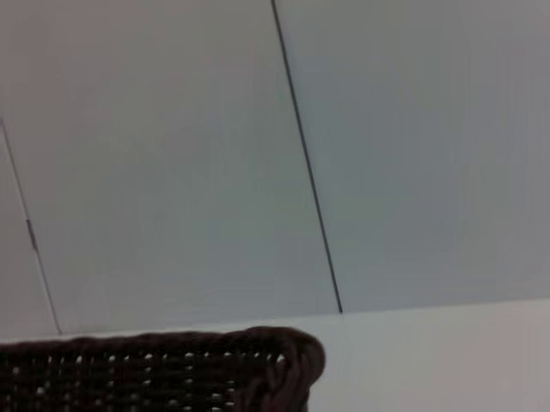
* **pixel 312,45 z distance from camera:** 491 mm.
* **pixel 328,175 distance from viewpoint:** 525 mm.
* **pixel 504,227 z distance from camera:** 492 mm.
